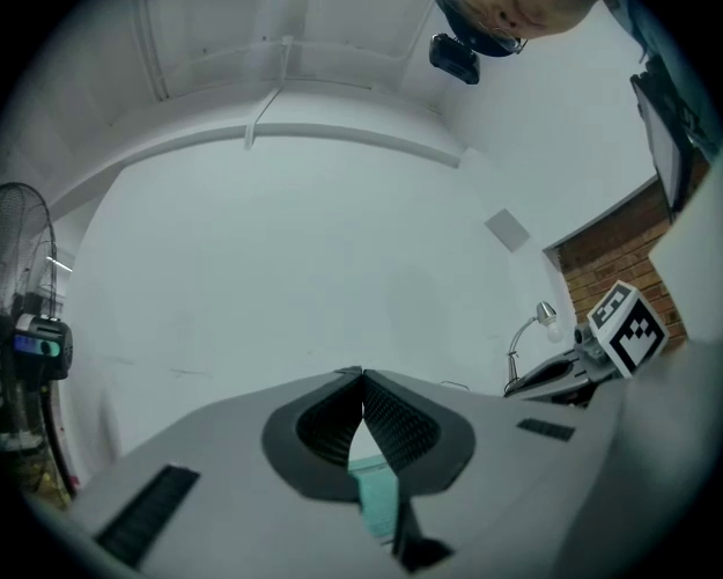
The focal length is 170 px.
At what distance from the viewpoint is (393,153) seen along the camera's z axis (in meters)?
0.81

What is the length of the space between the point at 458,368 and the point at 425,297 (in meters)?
0.27

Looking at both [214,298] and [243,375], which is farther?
[214,298]

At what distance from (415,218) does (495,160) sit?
0.84 m

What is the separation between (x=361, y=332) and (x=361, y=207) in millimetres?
447

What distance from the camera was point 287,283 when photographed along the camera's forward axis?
46.6 centimetres

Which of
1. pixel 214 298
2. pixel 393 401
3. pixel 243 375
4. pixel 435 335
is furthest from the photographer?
pixel 435 335

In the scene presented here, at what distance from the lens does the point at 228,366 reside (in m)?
0.36

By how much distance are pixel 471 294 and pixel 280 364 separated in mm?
685

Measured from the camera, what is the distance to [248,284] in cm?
43.8

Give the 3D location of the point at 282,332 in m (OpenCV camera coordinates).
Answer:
(-0.203, 0.113, 0.423)

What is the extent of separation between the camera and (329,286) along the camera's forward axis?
0.49 m

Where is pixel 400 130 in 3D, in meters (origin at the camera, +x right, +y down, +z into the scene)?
(0.236, -0.961, 0.823)

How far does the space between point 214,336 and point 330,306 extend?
12.88 inches

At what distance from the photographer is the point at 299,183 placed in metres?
0.59

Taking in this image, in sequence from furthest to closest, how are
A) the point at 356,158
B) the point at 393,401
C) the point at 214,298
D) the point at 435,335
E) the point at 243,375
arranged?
the point at 356,158
the point at 435,335
the point at 214,298
the point at 243,375
the point at 393,401

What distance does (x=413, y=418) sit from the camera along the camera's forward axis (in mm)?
64

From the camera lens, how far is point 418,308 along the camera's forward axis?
1.757ft

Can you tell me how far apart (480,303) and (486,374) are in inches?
10.59

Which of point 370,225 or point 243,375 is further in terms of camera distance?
point 370,225

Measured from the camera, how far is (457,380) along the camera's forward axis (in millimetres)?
488

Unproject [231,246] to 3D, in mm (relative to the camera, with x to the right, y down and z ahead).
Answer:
(-397, -133, 457)

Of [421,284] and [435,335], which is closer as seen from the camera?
[435,335]
